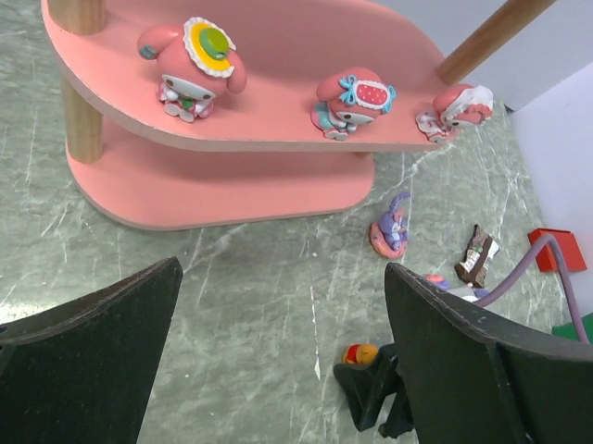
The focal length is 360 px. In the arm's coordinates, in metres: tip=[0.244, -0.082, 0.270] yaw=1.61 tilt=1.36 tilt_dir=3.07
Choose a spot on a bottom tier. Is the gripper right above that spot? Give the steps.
Bottom tier: pixel (149, 185)
Going straight down, the gripper lands at: (167, 342)
Gap right in the image ≈ -0.049 m
Gap up in the image ≈ 0.151 m
Image right, in the arm's axes = (cos(yaw), sin(yaw)) = (cos(1.61), sin(1.61)) = (-0.039, 0.999)
Image up, in the arm's axes = (-sin(yaw), cos(yaw)) = (-0.999, -0.039)
Move = gap right × image right + gap up × image up = -0.049 × (-0.039, 0.999) + 0.151 × (-0.999, -0.039) = (-0.149, -0.055) m
Target = tip + move = (0.244, -0.082) + (-0.149, -0.055) = (0.095, -0.137) m
Length of the move = √((-0.149)² + (-0.055)²) = 0.159 m
Lined up (within 0.02 m)? 0.159 ≥ 0.02, so no
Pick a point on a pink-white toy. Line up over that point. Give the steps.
Pink-white toy: pixel (464, 106)
Going straight down, the gripper lands at: (167, 342)
Gap right in the image ≈ 0.171 m
Gap up in the image ≈ 0.175 m
Image right, in the arm's axes = (cos(yaw), sin(yaw)) = (cos(1.61), sin(1.61)) = (-0.039, 0.999)
Image up, in the arm's axes = (-sin(yaw), cos(yaw)) = (-0.999, -0.039)
Move = gap right × image right + gap up × image up = 0.171 × (-0.039, 0.999) + 0.175 × (-0.999, -0.039) = (-0.181, 0.164) m
Target = tip + move = (0.244, -0.082) + (-0.181, 0.164) = (0.063, 0.082) m
Length of the move = √((-0.181)² + 0.164²) = 0.244 m
Lined up already (within 0.02 m)? 0.244 ≥ 0.02, so no
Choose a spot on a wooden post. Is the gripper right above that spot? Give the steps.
Wooden post: pixel (515, 14)
Going straight down, the gripper lands at: (167, 342)
Gap right in the image ≈ 0.212 m
Gap up in the image ≈ 0.269 m
Image right, in the arm's axes = (cos(yaw), sin(yaw)) = (cos(1.61), sin(1.61)) = (-0.039, 0.999)
Image up, in the arm's axes = (-sin(yaw), cos(yaw)) = (-0.999, -0.039)
Move = gap right × image right + gap up × image up = 0.212 × (-0.039, 0.999) + 0.269 × (-0.999, -0.039) = (-0.277, 0.201) m
Target = tip + move = (0.244, -0.082) + (-0.277, 0.201) = (-0.033, 0.119) m
Length of the move = √((-0.277)² + 0.201²) = 0.342 m
Lined up (within 0.02 m)? 0.342 ≥ 0.02, so no
